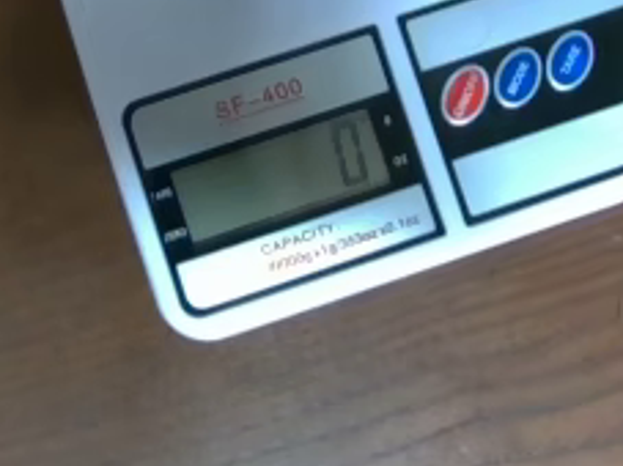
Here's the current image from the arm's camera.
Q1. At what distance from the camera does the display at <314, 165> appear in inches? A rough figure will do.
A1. 9in

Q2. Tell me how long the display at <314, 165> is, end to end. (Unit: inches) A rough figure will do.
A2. 2in

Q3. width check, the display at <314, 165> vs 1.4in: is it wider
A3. No

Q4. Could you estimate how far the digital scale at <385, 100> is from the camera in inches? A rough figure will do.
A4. 9in

